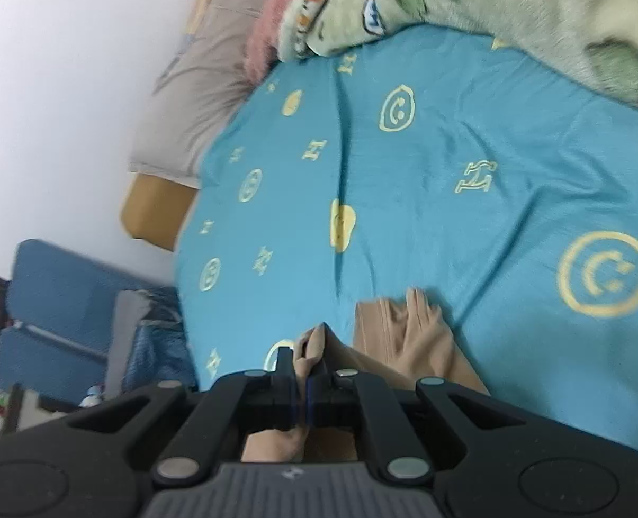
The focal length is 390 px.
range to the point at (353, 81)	62.1 centimeters
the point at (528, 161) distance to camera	31.0 centimeters
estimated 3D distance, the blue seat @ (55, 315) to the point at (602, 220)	163.7 centimeters
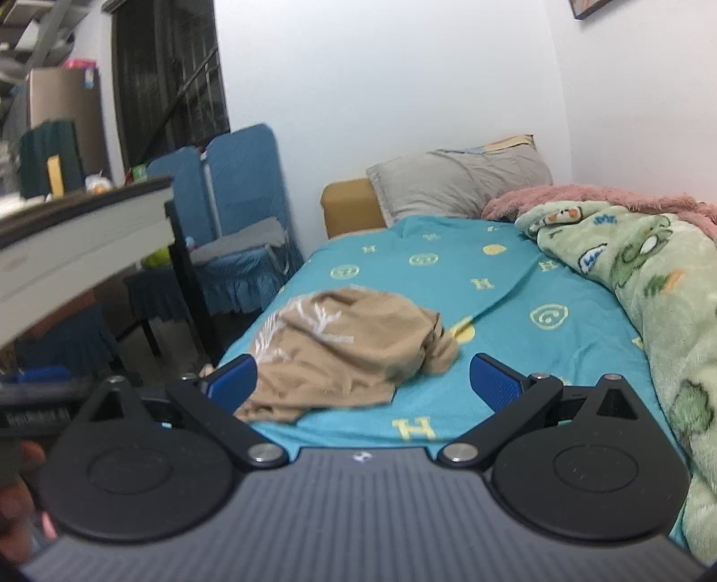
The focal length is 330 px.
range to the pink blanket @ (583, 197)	74.9 centimeters
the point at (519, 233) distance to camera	92.4 centimeters
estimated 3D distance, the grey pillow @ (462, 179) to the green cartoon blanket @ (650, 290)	87.1 centimeters
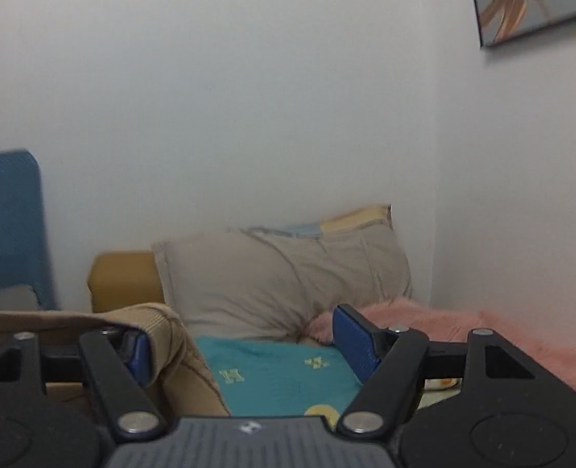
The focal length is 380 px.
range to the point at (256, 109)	109.8 centimeters
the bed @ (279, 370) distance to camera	79.9 centimeters
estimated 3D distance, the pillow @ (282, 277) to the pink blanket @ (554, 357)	66.2 centimeters
